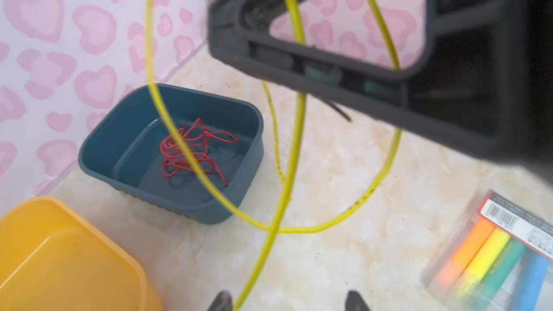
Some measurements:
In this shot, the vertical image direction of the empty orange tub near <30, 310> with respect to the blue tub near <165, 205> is down.
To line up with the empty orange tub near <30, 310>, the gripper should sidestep left.
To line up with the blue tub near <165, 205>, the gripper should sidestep left.
